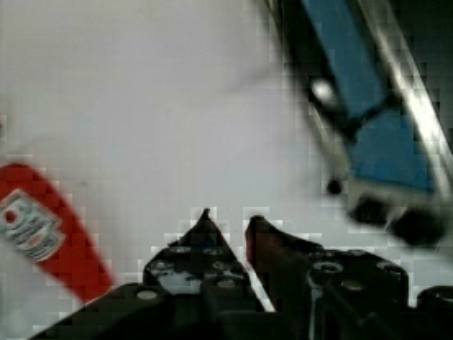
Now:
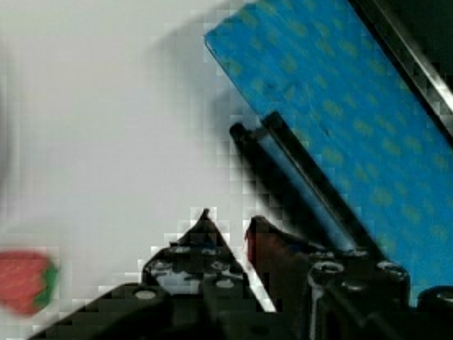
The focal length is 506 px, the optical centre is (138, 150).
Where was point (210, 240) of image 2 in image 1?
on the gripper
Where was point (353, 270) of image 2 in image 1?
on the gripper
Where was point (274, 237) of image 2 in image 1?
on the gripper
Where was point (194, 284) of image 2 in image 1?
on the gripper
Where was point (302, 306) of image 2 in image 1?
on the gripper
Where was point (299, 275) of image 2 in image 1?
on the gripper
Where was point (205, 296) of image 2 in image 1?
on the gripper
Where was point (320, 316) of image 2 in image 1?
on the gripper
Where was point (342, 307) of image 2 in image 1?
on the gripper
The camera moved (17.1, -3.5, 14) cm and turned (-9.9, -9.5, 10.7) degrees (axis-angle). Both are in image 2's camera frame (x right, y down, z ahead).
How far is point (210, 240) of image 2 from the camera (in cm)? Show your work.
Same point in image 1: it moves with the camera, so can't triangulate
Depth by eye ≈ 14.8 cm
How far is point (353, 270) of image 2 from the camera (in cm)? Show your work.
Same point in image 1: it moves with the camera, so can't triangulate
Depth by eye ≈ 12.4 cm
